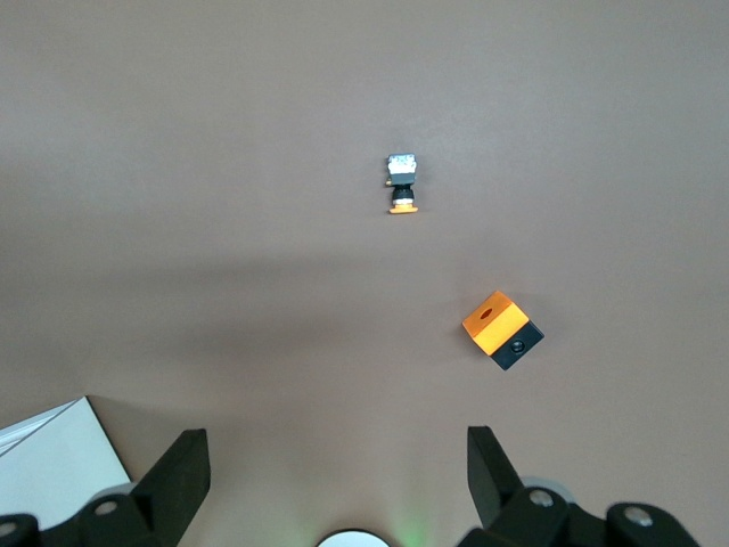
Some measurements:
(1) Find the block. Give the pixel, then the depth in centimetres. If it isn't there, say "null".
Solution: <500, 328>, 58 cm
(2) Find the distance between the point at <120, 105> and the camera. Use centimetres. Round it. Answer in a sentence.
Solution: That's 60 cm.
